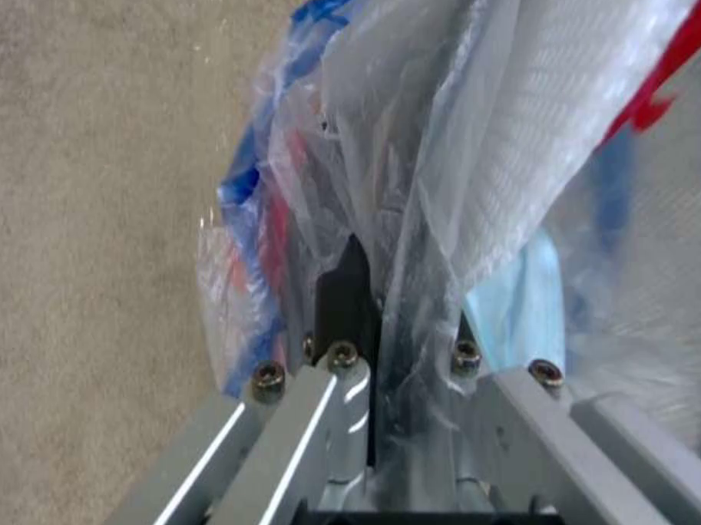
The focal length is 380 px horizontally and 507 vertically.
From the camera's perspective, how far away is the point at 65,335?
1.218 feet

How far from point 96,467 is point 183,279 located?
16.9 cm

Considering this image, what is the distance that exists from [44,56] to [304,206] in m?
0.386

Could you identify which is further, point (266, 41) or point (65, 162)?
point (266, 41)

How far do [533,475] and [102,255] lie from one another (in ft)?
1.421

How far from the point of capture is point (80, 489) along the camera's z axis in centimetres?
37.2

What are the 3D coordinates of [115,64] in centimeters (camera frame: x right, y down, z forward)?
(-24.5, -15.4, 38.3)

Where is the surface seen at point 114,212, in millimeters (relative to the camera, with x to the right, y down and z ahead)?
(-250, -39, 390)

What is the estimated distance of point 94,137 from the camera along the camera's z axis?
0.380m

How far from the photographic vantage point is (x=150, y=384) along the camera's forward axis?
0.403m

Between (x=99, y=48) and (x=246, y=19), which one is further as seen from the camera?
(x=246, y=19)

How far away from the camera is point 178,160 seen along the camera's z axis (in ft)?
1.350

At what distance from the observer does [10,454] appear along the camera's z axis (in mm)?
351

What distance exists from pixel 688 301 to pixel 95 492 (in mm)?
497

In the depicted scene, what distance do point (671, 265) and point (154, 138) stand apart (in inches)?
17.31

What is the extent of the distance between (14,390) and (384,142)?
1.408 ft

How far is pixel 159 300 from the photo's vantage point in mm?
407

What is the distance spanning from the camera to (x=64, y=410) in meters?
0.369

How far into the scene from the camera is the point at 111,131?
386 mm

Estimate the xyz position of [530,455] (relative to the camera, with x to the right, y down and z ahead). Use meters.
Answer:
(0.034, 0.028, 0.072)

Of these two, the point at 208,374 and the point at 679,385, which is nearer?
the point at 679,385
